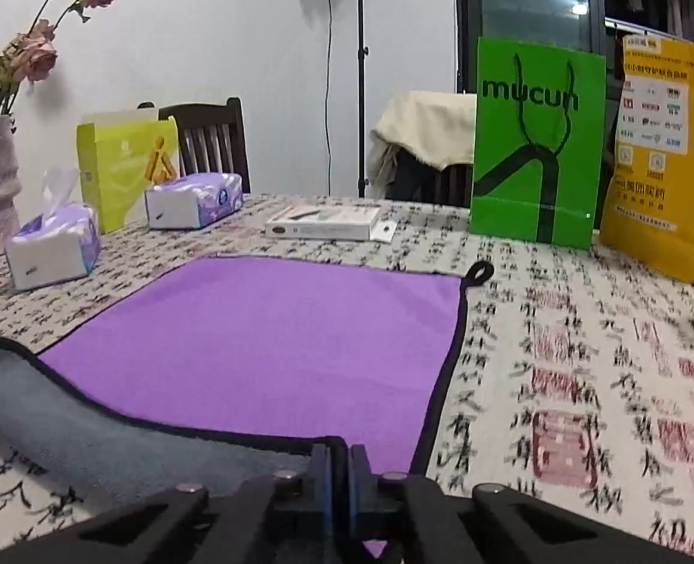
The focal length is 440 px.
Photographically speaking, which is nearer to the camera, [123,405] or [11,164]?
[123,405]

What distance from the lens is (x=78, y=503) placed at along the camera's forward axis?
16.0 centimetres

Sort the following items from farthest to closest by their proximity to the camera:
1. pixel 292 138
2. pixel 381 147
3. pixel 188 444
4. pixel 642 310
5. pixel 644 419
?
pixel 292 138, pixel 381 147, pixel 642 310, pixel 644 419, pixel 188 444

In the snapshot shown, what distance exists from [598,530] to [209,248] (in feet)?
1.695

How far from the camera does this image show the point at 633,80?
1.438 feet

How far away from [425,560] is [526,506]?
0.091ft

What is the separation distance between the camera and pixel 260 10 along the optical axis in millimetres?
1378

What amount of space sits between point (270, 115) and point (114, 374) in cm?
144.9

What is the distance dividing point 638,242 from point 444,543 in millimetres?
594

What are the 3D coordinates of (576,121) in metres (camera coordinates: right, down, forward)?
(0.288, -0.213, 0.486)

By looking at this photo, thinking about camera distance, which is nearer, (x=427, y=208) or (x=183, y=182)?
(x=183, y=182)

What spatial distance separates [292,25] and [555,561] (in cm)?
190.0

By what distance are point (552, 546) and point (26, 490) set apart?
8.99 inches

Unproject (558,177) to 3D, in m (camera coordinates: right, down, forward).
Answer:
(0.271, -0.144, 0.521)

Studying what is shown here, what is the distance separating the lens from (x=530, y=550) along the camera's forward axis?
56mm

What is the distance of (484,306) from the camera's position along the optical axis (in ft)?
1.173

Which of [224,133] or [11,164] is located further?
[224,133]

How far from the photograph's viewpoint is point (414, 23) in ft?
5.617

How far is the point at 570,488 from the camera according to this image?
17.1 cm

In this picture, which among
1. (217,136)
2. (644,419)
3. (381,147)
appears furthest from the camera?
(381,147)

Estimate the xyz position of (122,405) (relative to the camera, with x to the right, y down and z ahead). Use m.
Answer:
(-0.129, 0.067, 0.224)

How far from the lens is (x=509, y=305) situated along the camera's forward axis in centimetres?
36.0

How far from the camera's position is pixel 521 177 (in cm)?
54.1
